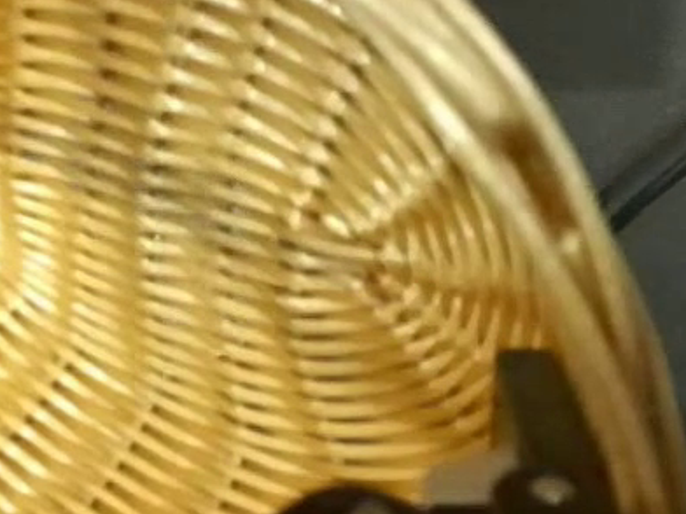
> What's the z-distance of the spot at pixel (282,250) from the camera? No need to be exact.
21 cm.
> Tell me the distance between the camera and the tan oval wicker basket located at (114,154). No need to be exact.
22 cm.
> Work out how far the spot at pixel (91,380) is from the tan oval wicker basket located at (114,154). No need to be exact.
4 cm.
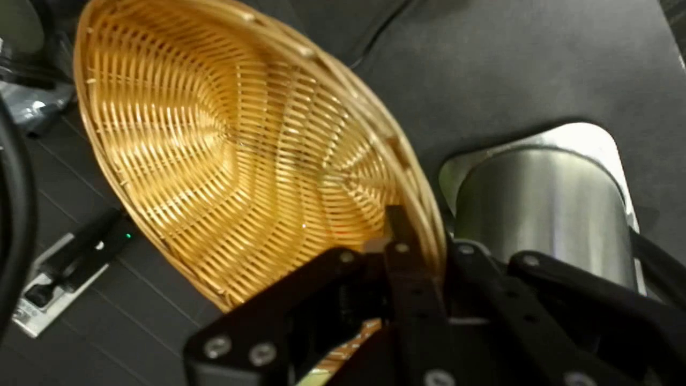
> What's the z-distance of the basket located at (241,145) from the camera? No need to be exact.
23 cm.
> Tell me the distance between the camera and the spot at pixel (511,96). No need to be exact.
37 cm.
> Work out how far the basket located at (241,145) is from the spot at pixel (360,328). No need to be exact.
14 cm.
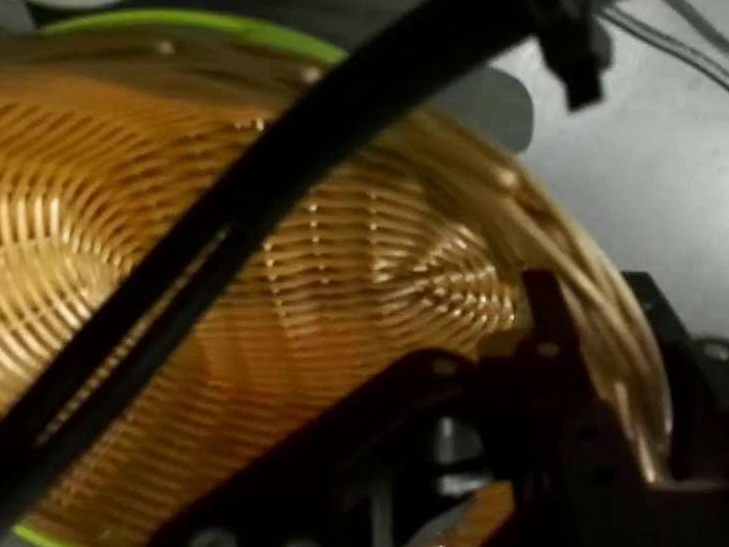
> What's the z-distance of the spot at pixel (563,241) from the camera? No need to be exact.
14 cm.
> Tell me the distance between the camera and the spot at pixel (656,78). No need to be exact.
25 cm.
> Work out how far the spot at pixel (683,270) is from the spot at pixel (689,159). No need to be exact.
5 cm.
